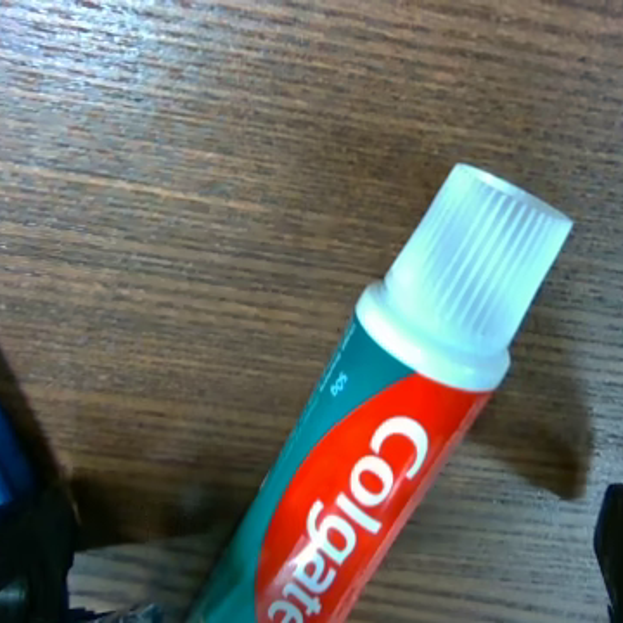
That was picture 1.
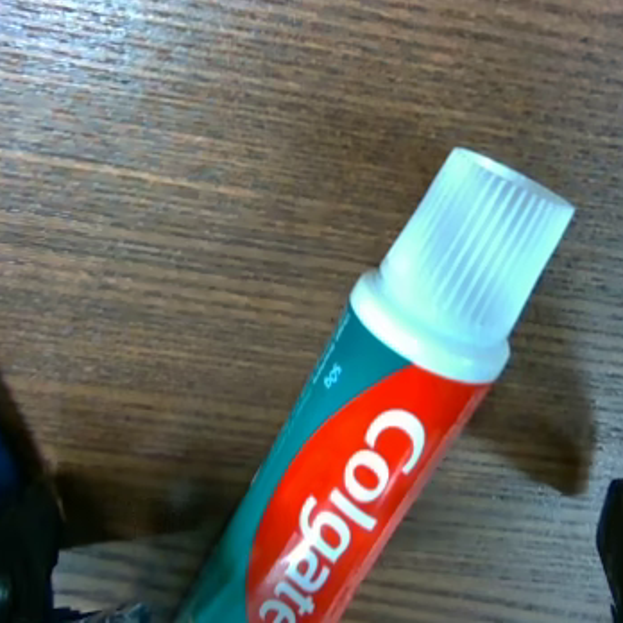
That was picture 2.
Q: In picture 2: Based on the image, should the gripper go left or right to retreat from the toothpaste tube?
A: Left
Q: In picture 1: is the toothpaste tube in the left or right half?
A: Right
